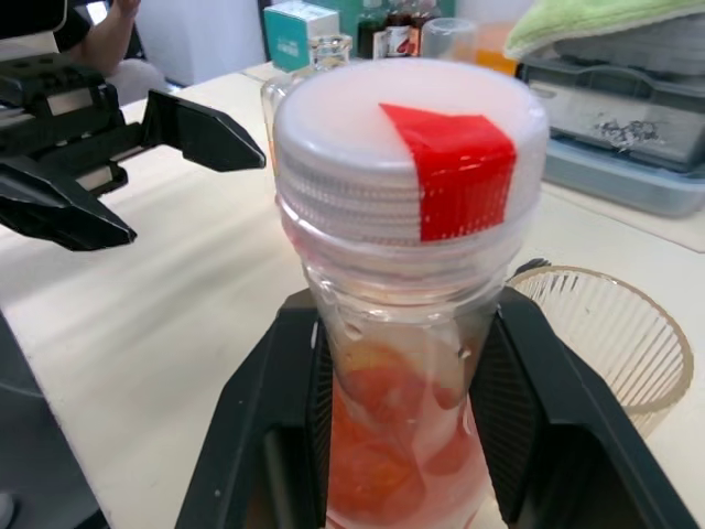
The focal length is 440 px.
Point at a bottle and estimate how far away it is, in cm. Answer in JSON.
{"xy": [372, 44], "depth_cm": 54.2}
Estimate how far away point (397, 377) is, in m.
0.072
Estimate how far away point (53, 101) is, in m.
0.169
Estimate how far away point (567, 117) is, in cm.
37.7
